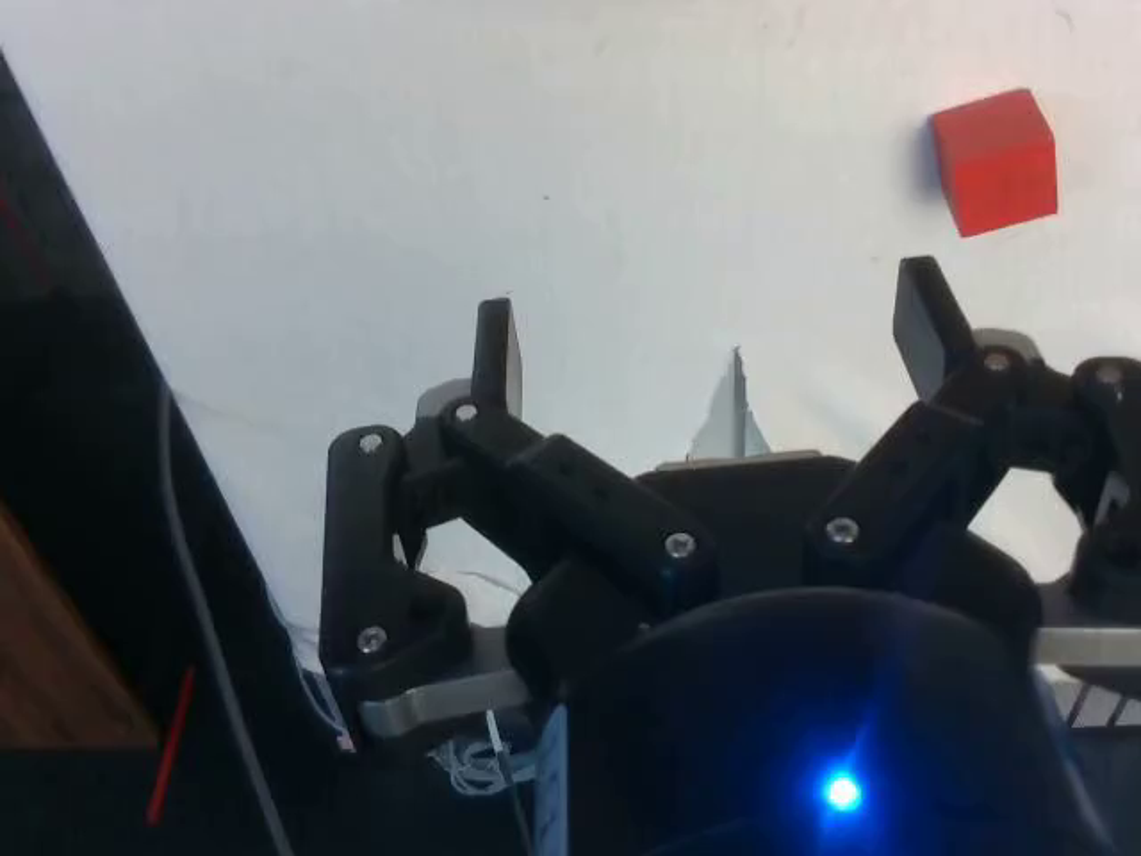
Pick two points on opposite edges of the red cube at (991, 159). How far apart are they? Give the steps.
True size ≈ 6.6 cm
Opposite edges: (975, 100), (1009, 224)
Size in pixels = √((1009 - 975)² + (224 - 100)²) = 129 px
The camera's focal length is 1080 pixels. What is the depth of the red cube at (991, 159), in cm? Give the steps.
Distance from the camera = focal length × true size / size in pixels = 1080 × 6.6 / 129 = 55.3 cm
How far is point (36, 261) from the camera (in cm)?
114.9
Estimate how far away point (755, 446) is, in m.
0.755
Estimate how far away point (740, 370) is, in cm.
70.5
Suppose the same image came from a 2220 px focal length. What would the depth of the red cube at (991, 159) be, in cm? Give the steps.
Distance from the camera = focal length × true size / size in pixels = 2220 × 6.6 / 129 = 113.6 cm
